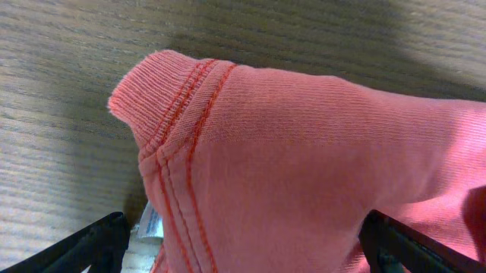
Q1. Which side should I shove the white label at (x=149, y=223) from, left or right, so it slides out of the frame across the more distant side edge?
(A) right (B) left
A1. (B) left

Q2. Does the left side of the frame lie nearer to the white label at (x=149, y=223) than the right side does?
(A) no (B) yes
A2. (B) yes

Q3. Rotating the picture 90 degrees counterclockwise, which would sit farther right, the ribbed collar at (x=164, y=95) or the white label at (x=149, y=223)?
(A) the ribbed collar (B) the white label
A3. (B) the white label

